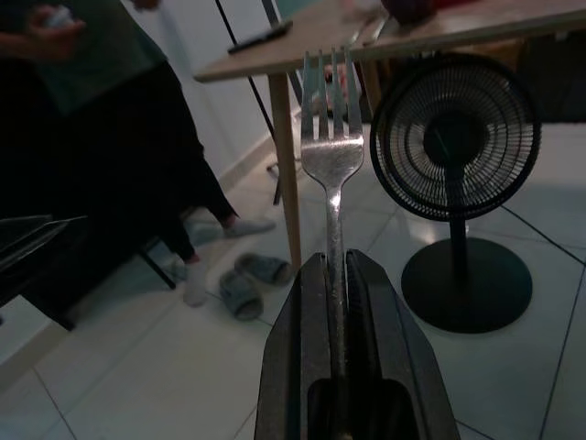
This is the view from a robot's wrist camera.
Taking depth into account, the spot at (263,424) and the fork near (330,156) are 0.086 metres apart.
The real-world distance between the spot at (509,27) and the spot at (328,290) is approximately 0.506 metres.
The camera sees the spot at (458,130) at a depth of 0.702 metres.
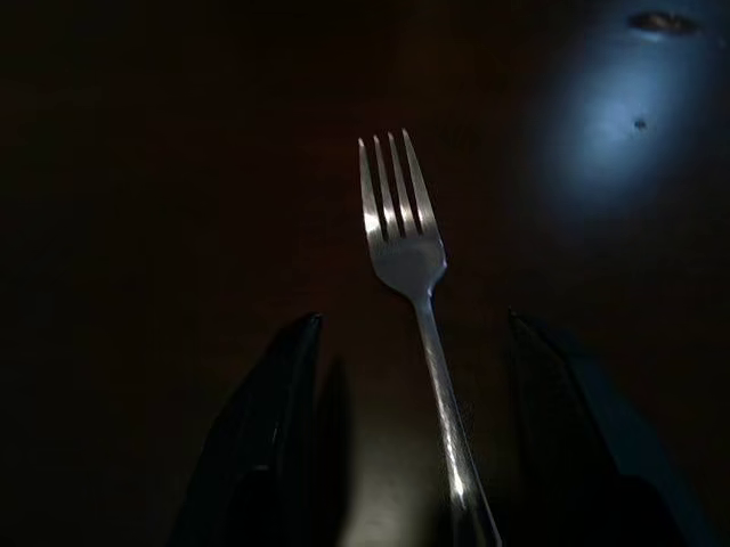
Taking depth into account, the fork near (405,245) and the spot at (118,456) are 0.099 metres apart.
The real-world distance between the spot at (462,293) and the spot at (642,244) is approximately 0.066 metres.
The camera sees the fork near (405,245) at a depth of 0.150 metres.
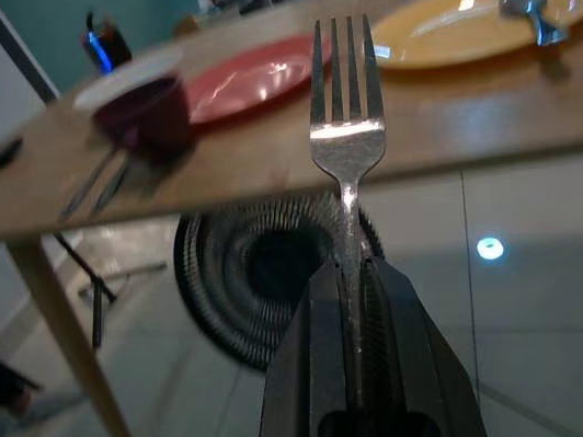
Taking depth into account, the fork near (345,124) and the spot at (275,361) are 0.078 metres apart.
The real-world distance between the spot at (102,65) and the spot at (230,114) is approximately 0.637 metres.
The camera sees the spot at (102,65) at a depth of 0.936 metres.
